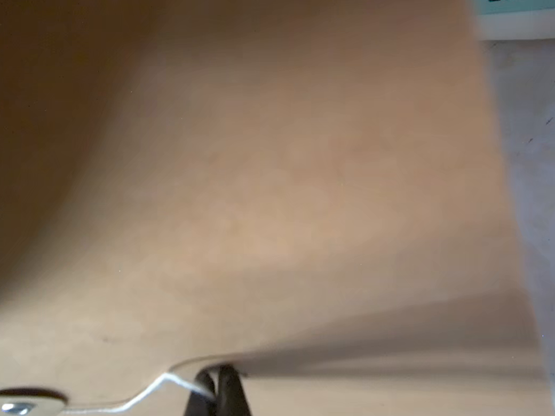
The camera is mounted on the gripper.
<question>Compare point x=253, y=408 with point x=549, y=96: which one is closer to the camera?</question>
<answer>Point x=253, y=408</answer>
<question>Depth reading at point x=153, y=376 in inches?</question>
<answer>4.0 in</answer>
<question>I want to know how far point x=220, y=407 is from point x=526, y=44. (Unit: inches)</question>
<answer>14.1 in</answer>
